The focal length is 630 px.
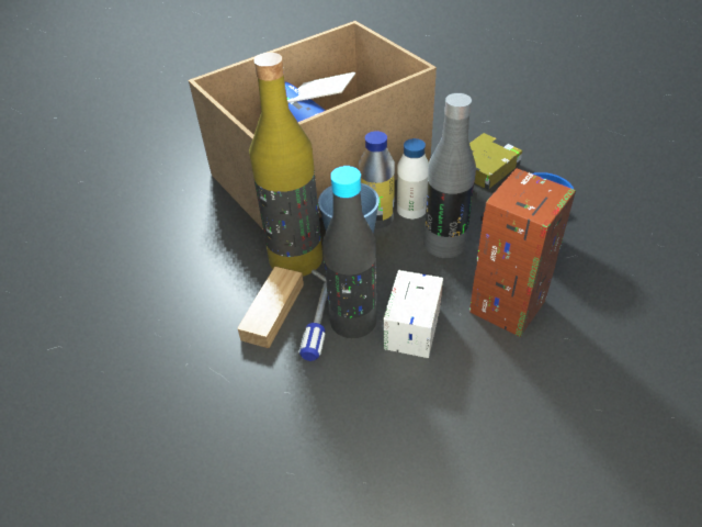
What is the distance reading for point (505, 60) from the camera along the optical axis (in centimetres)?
126.3

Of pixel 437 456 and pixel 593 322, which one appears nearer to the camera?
pixel 437 456

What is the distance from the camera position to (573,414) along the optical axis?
2.298 ft

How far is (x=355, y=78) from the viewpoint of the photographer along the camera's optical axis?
1.095m

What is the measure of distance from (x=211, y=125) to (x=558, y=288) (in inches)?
21.25

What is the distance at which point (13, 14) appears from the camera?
1.507m

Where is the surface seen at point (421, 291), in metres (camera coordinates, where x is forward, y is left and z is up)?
(0.758, -0.085, -0.034)

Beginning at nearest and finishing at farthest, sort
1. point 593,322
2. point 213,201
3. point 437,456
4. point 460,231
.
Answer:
point 437,456 < point 593,322 < point 460,231 < point 213,201

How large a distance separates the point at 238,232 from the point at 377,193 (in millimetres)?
217

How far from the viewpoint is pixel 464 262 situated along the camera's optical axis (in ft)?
2.858

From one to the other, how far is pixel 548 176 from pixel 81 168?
0.751m

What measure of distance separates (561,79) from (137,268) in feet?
2.787

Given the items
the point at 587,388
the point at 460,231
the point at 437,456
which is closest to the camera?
the point at 437,456

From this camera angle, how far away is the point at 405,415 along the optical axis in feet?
2.320

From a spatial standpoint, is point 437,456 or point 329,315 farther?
point 329,315

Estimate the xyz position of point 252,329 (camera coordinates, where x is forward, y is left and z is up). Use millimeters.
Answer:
(771, 120, -81)

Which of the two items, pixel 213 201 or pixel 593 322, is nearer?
pixel 593 322

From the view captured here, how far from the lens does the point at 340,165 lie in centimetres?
91.1

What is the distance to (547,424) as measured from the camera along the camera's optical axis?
0.693 meters

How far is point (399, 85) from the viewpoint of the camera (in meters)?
0.890

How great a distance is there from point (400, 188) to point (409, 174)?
0.110 feet

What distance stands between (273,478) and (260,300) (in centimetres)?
23.2

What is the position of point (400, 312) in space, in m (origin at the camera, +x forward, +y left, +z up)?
(0.736, -0.058, -0.057)
